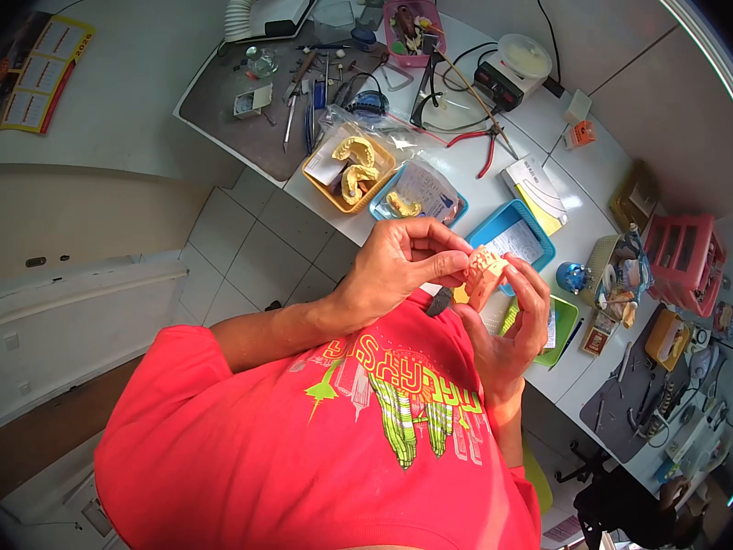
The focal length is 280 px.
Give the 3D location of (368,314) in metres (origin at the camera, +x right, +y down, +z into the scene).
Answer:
(0.002, 0.033, 0.235)

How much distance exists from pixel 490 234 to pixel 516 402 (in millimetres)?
304

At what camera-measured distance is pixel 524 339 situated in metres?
0.218

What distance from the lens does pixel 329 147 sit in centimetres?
46.6

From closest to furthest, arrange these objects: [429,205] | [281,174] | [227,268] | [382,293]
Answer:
[382,293] → [429,205] → [281,174] → [227,268]

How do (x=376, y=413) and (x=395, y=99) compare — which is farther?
(x=395, y=99)

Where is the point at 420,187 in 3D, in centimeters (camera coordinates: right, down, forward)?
(9.2, -15.0, 46.0)

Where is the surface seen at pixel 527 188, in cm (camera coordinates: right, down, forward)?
(29.7, -16.3, 44.2)

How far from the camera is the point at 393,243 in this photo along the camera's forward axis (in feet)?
0.801

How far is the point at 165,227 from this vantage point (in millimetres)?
1395

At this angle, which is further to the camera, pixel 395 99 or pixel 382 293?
pixel 395 99

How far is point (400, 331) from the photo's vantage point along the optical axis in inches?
12.99

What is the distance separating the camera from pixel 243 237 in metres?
1.446

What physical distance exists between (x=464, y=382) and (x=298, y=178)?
0.483 m

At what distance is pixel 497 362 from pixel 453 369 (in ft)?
0.285

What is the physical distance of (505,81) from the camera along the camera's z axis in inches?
14.86

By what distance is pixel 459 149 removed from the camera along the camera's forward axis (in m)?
0.482

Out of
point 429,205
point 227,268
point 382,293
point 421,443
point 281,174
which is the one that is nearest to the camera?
point 421,443

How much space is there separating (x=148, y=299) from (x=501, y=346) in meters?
1.812

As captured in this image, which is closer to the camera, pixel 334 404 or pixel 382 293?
pixel 334 404

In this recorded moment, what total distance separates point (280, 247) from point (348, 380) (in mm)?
1328

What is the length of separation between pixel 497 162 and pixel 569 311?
1.090 ft

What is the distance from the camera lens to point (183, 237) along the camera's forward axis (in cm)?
150.3
